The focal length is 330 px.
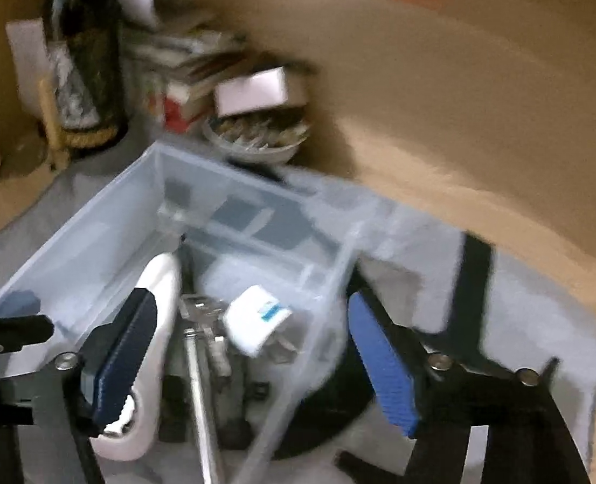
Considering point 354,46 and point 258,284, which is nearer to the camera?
point 258,284

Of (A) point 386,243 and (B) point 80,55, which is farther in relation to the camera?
(A) point 386,243

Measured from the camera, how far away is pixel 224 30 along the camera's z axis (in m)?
0.326

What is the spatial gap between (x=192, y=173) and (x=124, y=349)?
0.557 ft

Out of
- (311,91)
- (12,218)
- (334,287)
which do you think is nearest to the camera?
(334,287)

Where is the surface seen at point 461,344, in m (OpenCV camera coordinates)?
(0.138, 0.086, 0.245)

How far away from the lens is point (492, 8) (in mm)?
206

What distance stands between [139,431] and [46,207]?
24.1cm

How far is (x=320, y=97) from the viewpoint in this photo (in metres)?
0.344

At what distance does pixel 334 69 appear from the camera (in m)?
0.316

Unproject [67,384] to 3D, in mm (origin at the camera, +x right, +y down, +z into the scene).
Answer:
(-54, 36, 61)

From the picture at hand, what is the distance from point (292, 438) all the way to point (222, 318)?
0.091m

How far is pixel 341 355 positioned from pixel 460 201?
0.232m

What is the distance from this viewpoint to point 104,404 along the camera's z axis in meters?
0.064

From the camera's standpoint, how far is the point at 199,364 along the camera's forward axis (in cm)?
18.6

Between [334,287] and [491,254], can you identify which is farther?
[491,254]

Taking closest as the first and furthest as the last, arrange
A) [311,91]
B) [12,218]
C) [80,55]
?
[80,55]
[12,218]
[311,91]

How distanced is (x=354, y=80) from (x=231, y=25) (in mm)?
157

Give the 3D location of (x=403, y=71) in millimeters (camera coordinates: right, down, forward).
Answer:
(110, -164, 288)

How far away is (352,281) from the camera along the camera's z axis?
269mm

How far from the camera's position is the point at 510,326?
26.0cm

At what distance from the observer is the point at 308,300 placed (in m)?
0.251

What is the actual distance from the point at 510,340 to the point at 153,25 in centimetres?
44.0
